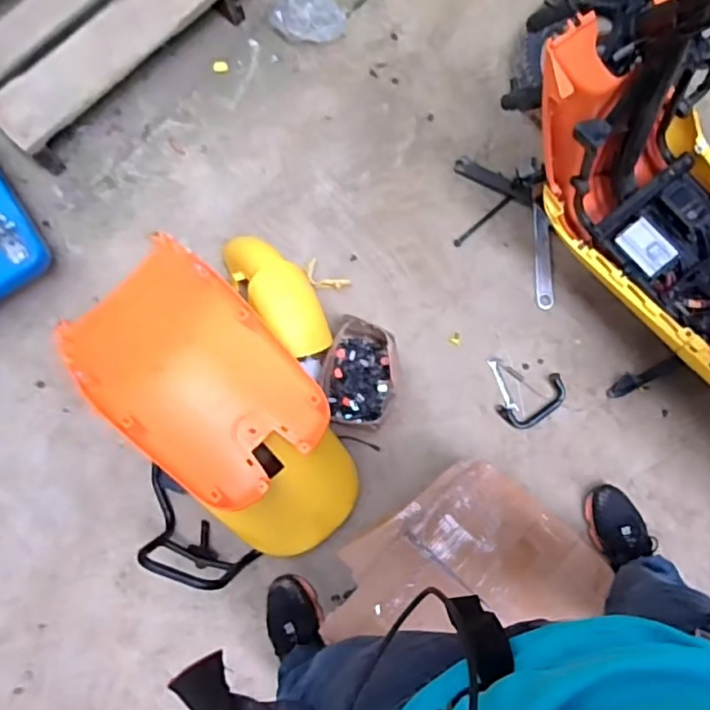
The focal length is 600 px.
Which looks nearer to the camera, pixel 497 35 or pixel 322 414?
pixel 322 414

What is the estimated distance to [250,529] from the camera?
117.9 centimetres

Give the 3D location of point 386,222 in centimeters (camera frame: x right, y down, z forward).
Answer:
(8.0, -28.6, 138.2)

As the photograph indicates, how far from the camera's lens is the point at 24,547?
1.266 meters

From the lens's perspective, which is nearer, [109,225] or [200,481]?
[200,481]

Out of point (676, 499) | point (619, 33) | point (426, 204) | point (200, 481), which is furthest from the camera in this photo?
point (426, 204)

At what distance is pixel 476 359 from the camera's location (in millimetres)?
1283

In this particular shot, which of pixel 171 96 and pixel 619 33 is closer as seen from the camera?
pixel 619 33

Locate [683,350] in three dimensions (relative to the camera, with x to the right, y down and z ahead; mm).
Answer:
(607, -4, 1064)

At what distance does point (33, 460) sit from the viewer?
4.262 ft

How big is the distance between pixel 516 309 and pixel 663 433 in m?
0.415

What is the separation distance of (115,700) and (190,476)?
57.0 centimetres

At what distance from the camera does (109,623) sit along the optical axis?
123.2 centimetres

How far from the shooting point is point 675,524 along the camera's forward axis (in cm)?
119.7

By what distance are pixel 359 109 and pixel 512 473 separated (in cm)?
89.1

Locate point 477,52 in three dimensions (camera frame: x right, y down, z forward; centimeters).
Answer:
(29.6, -69.3, 147.0)

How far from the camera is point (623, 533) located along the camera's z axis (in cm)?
111.3

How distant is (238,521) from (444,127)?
97.8cm

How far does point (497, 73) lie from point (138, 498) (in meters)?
1.243

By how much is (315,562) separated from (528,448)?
507mm

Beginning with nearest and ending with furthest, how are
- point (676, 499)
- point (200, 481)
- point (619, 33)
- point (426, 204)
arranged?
1. point (619, 33)
2. point (200, 481)
3. point (676, 499)
4. point (426, 204)

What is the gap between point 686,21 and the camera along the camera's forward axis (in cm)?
75.1

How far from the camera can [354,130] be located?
143.7 centimetres
